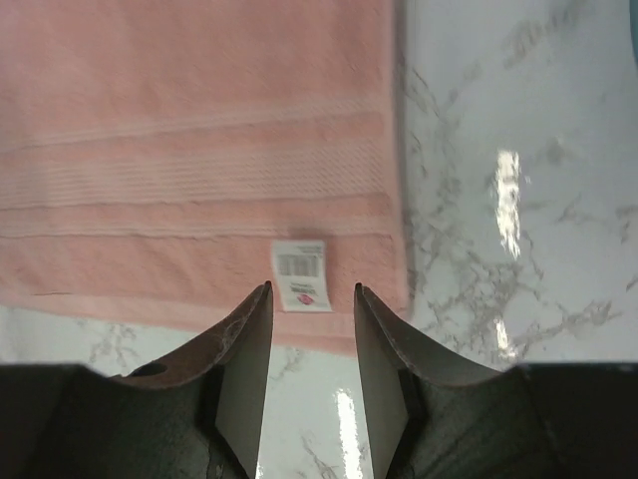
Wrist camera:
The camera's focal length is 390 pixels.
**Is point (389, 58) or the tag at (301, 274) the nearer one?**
point (389, 58)

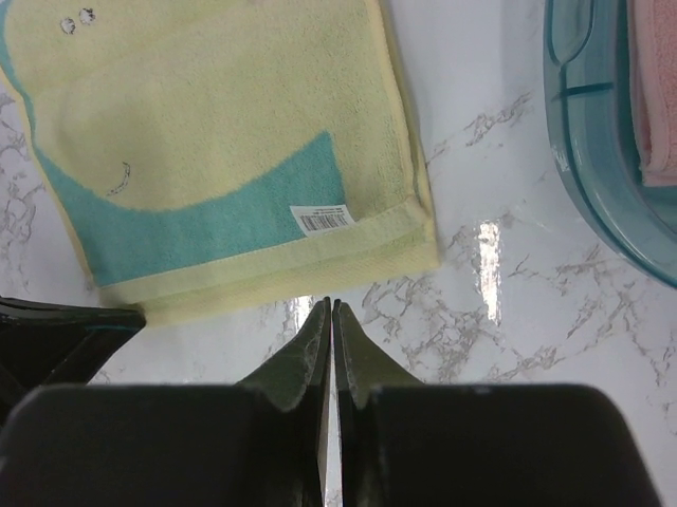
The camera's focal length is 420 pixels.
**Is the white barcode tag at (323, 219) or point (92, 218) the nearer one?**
the white barcode tag at (323, 219)

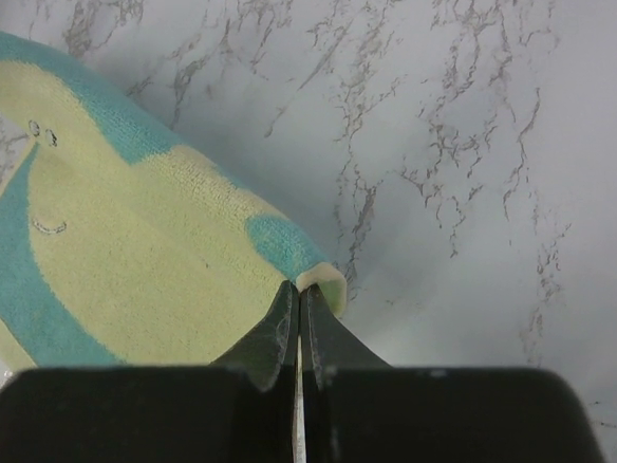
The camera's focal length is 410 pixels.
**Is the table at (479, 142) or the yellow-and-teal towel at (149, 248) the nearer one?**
the table

